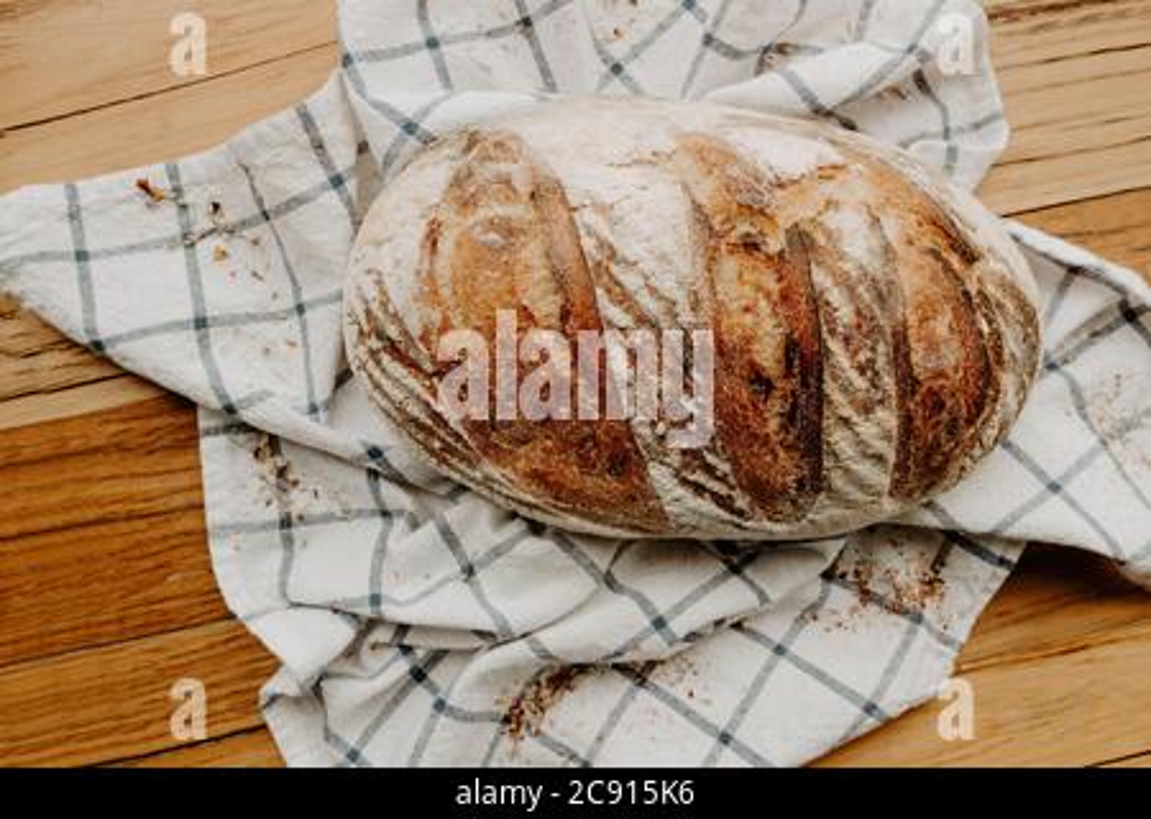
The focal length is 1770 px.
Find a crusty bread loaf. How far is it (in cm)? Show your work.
Location: (725, 254)
Opposite edges: (351, 264), (1037, 362)
Size in pixels = sqrt((1037 - 351)^2 + (362 - 264)^2) = 693 px
Physical size ≈ 29.5 cm
Distance from the camera = focal length * physical size / size in pixels = 1770 * 29.5 / 693 = 75.3 cm
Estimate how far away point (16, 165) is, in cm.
85.7
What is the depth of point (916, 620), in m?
0.851
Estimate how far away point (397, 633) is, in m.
0.844
